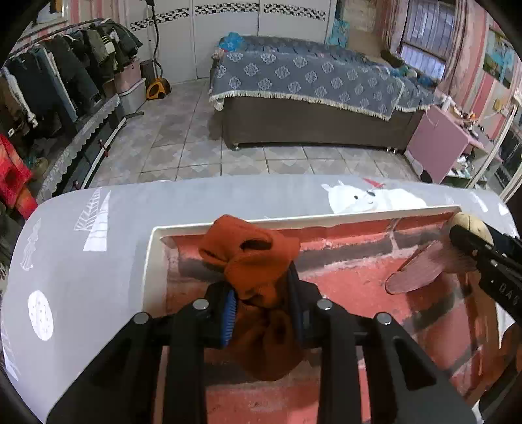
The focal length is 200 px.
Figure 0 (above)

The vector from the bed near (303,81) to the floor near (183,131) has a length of 115 centimetres.
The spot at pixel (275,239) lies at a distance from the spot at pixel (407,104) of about 177 centimetres.
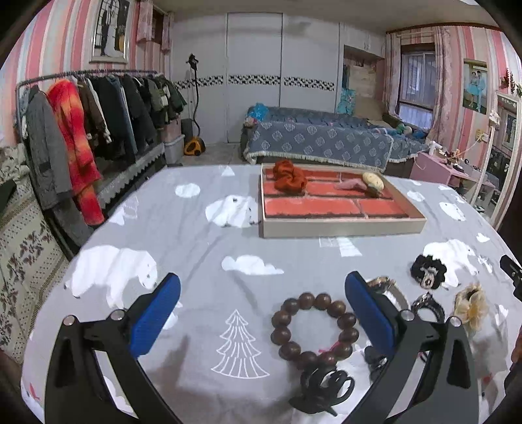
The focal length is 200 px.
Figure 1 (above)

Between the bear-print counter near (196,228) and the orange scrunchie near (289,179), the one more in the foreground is the bear-print counter.
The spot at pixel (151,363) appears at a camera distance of 14 centimetres.
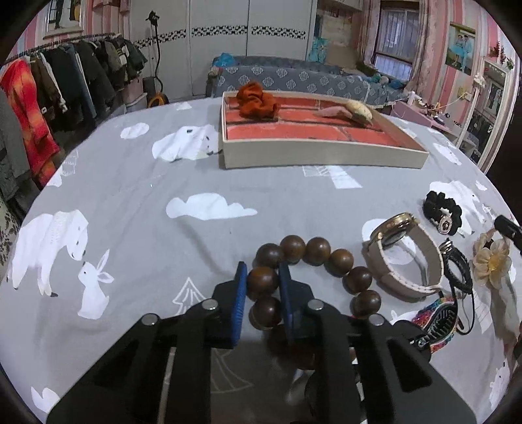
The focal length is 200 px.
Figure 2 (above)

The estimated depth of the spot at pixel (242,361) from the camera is 10 centimetres.
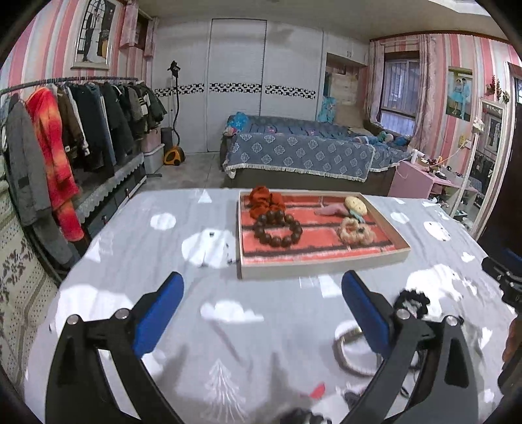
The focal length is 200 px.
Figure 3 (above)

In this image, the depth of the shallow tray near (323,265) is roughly 30 centimetres.
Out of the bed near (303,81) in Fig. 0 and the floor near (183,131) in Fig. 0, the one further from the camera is the floor.
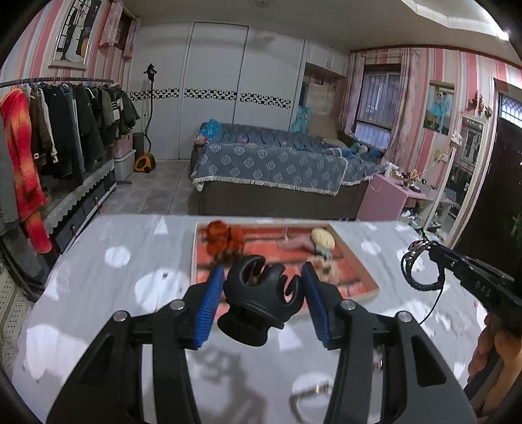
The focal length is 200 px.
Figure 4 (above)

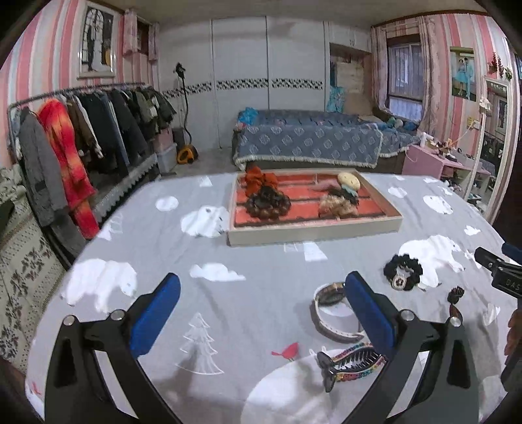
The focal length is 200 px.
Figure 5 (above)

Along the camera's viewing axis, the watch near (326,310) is 22 centimetres out.
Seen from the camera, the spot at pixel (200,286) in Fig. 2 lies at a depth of 13 centimetres.
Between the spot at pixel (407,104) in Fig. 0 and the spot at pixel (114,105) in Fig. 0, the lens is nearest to the spot at pixel (407,104) in Fig. 0.
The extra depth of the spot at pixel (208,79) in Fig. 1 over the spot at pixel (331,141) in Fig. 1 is 129 centimetres.
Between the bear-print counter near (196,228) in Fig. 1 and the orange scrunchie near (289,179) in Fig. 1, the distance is 23 centimetres.
